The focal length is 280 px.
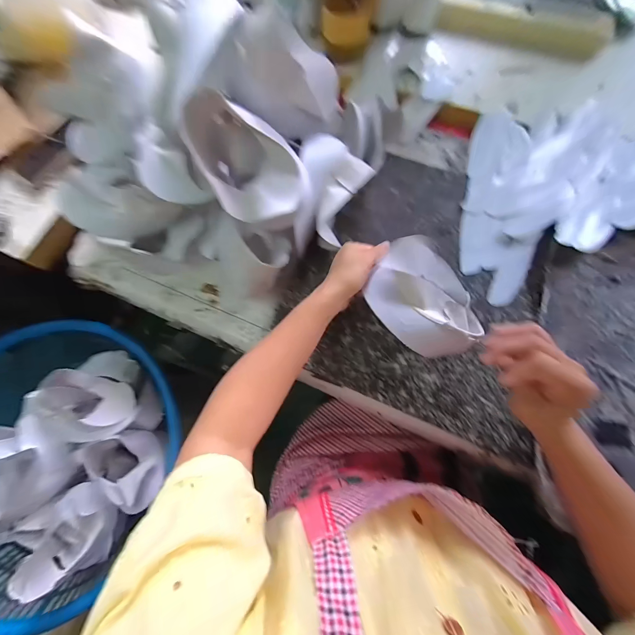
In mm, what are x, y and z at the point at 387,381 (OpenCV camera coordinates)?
(95, 87, 376)

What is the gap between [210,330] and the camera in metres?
0.435

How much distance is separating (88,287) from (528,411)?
647mm

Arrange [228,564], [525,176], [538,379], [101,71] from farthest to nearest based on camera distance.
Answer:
[525,176]
[101,71]
[538,379]
[228,564]

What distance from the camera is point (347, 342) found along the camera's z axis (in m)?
0.390

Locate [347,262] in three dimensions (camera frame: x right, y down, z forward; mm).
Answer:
(34, -63, 316)

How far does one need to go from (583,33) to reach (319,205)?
56.2 cm

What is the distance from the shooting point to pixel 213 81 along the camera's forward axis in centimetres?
32.8

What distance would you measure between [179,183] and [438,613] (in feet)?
1.567

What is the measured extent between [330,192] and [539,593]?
16.74 inches

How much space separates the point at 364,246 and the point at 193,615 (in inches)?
13.38

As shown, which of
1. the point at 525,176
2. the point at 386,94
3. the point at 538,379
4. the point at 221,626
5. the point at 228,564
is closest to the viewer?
the point at 221,626

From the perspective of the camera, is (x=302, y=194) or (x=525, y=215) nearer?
(x=302, y=194)

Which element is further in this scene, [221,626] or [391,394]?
[391,394]

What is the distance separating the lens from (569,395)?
22.1cm

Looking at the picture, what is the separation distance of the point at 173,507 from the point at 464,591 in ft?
0.760

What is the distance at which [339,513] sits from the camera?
0.239m

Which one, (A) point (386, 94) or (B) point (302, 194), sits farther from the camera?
(A) point (386, 94)

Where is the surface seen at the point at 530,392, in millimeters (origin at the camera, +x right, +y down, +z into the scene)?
(187, 66, 242)

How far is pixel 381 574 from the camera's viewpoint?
0.655 ft

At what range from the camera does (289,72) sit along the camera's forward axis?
0.313 metres

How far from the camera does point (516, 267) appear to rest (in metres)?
0.394

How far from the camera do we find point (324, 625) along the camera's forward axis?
6.15 inches
